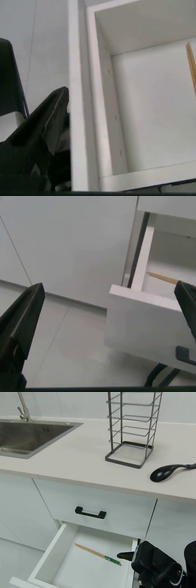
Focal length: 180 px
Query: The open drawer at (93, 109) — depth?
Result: About 253 mm from the camera.
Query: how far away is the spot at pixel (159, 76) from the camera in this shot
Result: 386 mm from the camera.
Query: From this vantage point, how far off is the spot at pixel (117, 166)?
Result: Roughly 253 mm.
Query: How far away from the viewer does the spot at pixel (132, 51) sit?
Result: About 428 mm from the camera.
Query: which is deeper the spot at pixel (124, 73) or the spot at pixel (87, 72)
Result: The farther one is the spot at pixel (124, 73).
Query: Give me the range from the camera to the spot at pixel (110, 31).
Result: I'd estimate 377 mm.
